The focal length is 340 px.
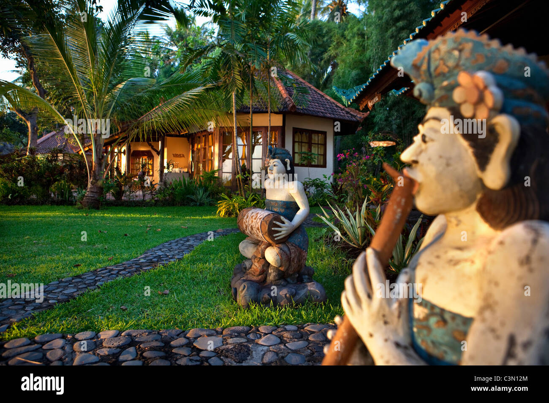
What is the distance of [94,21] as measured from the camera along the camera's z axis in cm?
828

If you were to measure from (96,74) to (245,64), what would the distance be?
386 cm

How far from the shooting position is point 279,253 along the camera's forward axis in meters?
3.39

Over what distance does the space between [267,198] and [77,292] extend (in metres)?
2.40

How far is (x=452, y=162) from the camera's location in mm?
890

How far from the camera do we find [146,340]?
8.95 feet

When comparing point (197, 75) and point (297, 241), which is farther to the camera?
point (197, 75)

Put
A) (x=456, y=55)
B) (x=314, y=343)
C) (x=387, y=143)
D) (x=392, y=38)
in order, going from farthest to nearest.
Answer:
(x=392, y=38)
(x=387, y=143)
(x=314, y=343)
(x=456, y=55)

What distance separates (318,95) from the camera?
14508mm

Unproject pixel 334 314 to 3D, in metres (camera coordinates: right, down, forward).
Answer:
(0.57, 1.08, 3.26)

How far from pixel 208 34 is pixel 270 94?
17721 mm

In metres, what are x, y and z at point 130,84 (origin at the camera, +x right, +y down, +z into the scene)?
(-4.04, -3.31, 9.62)

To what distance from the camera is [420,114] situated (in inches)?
563

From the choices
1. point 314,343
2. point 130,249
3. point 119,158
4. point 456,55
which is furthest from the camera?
point 119,158

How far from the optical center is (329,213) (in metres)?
10.4

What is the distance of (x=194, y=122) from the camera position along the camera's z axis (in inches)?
410

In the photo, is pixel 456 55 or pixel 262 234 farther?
pixel 262 234

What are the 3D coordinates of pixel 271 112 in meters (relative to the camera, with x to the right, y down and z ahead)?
(-0.11, -3.22, 12.32)

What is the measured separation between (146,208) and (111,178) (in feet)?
6.48

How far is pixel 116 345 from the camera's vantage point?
8.66 feet

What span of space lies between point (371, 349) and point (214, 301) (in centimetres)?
291

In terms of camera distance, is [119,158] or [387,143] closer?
[387,143]

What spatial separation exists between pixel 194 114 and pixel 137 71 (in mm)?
1914
